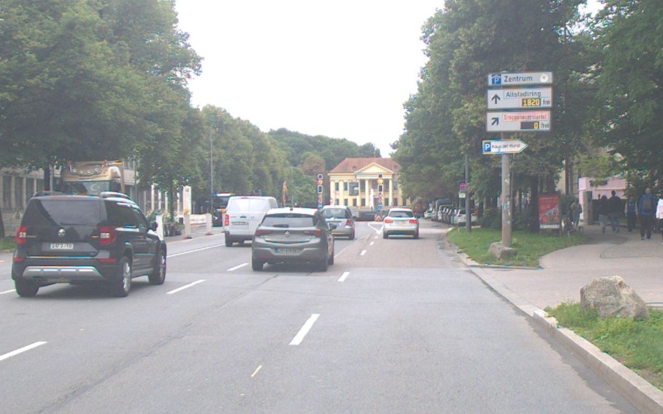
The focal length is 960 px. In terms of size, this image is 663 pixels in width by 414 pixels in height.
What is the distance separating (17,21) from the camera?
4111 cm

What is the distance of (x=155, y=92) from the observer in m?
57.7

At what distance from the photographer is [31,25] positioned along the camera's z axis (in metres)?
42.7

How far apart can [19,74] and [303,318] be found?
31.0 metres

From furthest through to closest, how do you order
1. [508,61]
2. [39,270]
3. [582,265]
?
[508,61] → [582,265] → [39,270]

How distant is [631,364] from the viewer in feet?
27.7

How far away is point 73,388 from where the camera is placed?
8301 mm

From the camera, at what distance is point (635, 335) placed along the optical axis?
985 centimetres

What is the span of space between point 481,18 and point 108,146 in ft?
68.0

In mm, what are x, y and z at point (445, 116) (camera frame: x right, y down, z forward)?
(5118, -3872, 42739)

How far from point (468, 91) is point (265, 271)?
19681 millimetres

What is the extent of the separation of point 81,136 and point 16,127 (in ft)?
23.7

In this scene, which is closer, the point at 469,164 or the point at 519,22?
the point at 519,22

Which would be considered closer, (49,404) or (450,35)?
(49,404)

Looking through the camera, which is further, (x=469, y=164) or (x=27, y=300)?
(x=469, y=164)

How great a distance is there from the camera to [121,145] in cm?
5076

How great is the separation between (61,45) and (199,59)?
82.7 ft

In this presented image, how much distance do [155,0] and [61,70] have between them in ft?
33.3

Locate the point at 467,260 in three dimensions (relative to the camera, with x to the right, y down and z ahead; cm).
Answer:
(387, 145, 2716)

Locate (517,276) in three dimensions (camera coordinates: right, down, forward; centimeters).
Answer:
(417, 149, 2130)

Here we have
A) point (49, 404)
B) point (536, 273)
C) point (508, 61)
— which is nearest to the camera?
point (49, 404)

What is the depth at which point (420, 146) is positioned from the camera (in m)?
52.1

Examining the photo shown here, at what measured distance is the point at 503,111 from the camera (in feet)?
83.6
